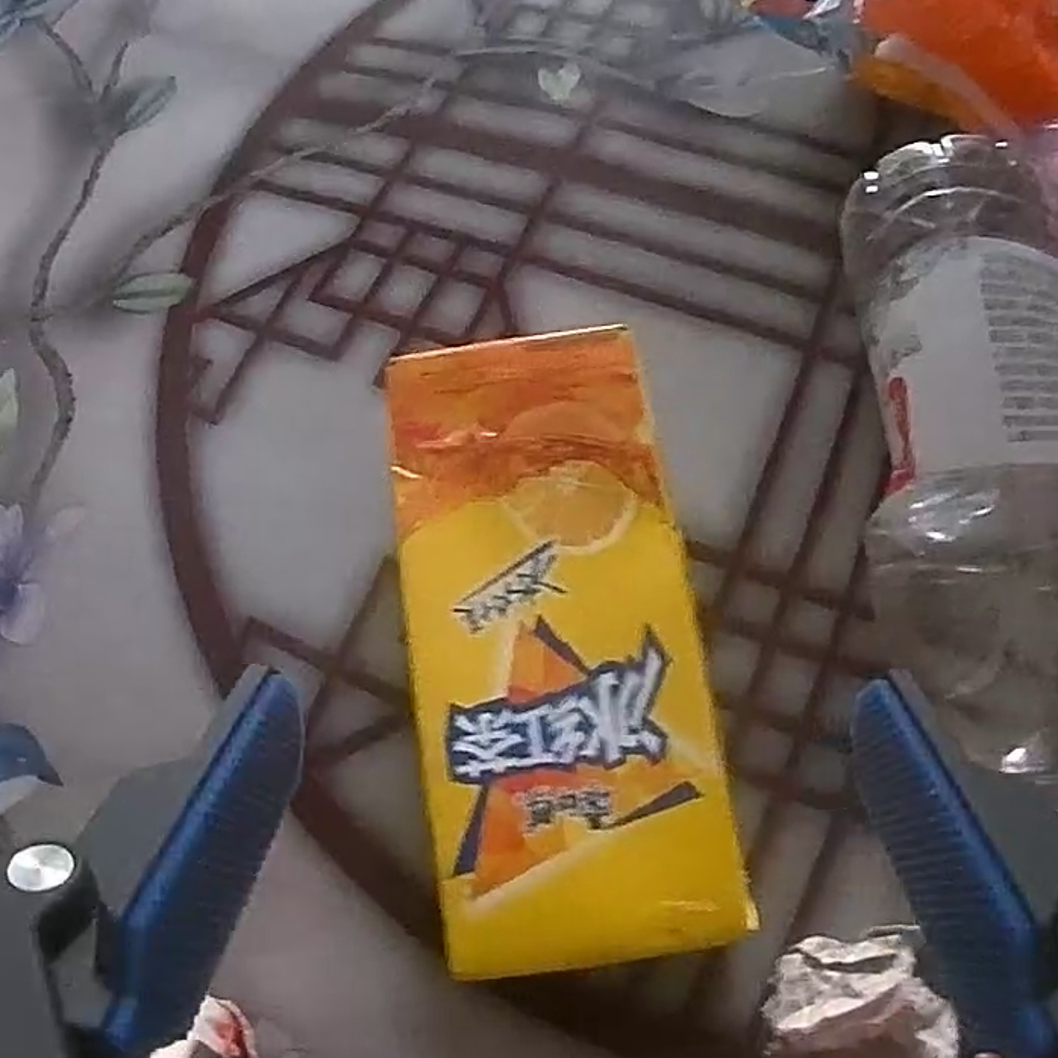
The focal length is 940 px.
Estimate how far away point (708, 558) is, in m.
0.22
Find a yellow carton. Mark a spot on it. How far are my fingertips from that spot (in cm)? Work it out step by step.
Where the fingertips would meet: pixel (585, 705), depth ≈ 12.9 cm
Yellow carton: pixel (560, 663), depth ≈ 17.4 cm
Ahead = object depth − fingertip depth = 17.4 − 12.9 = 4.5 cm
Right of the fingertips ≈ -0.4 cm
Down from the fingertips ≈ 0.4 cm
Distance = √(ahead² + right² + down²) = √(4.5² + (-0.4)² + 0.4²) = 4.5 cm
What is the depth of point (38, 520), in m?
0.24
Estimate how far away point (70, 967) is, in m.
0.06
